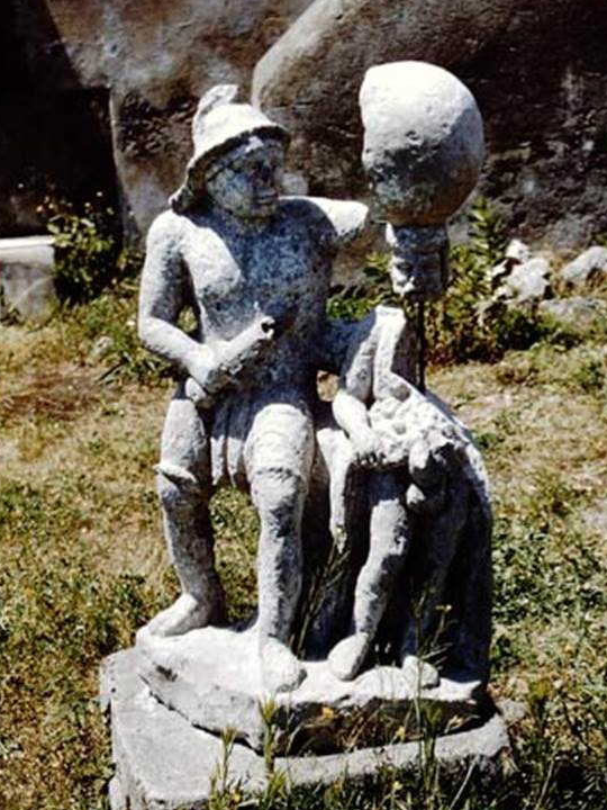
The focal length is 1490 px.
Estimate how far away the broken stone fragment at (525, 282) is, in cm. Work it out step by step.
Endpoints: (500, 288), (549, 287)
True size ≈ 25.6 cm
Apparent size = √((549 - 500)² + (288 - 287)²) = 49 px
Distance = focal length · true size / apparent size = 1490 · 25.6 / 49 = 778.4 cm
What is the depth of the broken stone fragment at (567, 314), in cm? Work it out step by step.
Endpoints: (540, 313), (604, 304)
True size ≈ 33.3 cm
Apparent size = √((604 - 540)² + (313 - 304)²) = 65 px
Distance = focal length · true size / apparent size = 1490 · 33.3 / 65 = 763.3 cm
